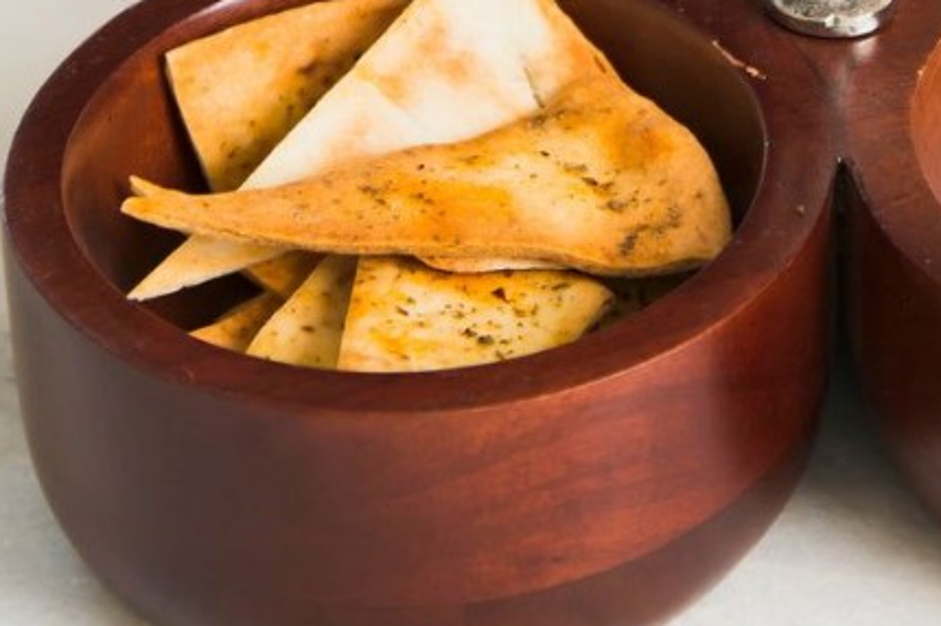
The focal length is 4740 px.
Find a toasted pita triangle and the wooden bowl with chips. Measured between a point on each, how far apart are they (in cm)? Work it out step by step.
Toasted pita triangle: pixel (495, 198), depth ≈ 72.6 cm
Wooden bowl with chips: pixel (416, 456), depth ≈ 66.9 cm
Difference across the image ≈ 3.2 cm
Depth difference = 72.6 - 66.9 = 5.7 cm
Total distance = sqrt(difference across the image^2 + depth difference^2) = sqrt(3.2^2 + 5.7^2) = 6.5 cm
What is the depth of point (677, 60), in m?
0.75
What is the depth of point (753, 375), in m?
0.70
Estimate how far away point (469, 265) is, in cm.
71.5
